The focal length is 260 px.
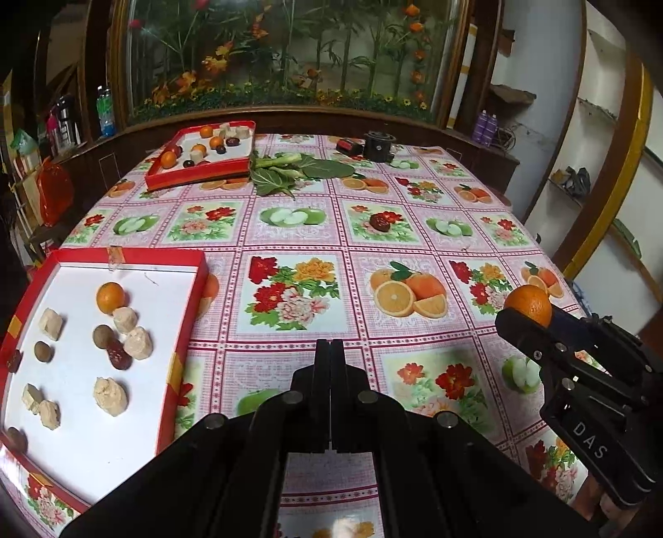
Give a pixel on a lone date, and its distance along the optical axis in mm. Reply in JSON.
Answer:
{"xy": [379, 222], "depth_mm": 332}

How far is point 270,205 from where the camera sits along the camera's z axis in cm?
34.5

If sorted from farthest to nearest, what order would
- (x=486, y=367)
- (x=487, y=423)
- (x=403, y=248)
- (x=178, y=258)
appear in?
(x=403, y=248)
(x=178, y=258)
(x=486, y=367)
(x=487, y=423)

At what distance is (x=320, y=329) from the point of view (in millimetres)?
220

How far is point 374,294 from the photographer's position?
0.839 ft

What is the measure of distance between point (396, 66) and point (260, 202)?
1316mm

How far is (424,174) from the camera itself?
1.653 feet

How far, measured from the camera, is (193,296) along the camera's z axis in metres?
0.201

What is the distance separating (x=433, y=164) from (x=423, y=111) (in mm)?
939

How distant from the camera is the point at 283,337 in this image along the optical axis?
20.9 cm

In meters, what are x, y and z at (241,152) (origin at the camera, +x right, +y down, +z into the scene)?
(-0.183, -0.269, 0.467)

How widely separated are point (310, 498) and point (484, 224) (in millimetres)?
458

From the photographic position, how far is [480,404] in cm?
18.0

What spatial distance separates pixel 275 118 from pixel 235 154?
77.1 cm

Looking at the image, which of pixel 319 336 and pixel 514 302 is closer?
pixel 514 302

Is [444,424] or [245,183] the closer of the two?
[444,424]

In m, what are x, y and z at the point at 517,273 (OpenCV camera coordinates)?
(0.280, -0.010, 0.304)

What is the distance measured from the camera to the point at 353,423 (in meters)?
0.074
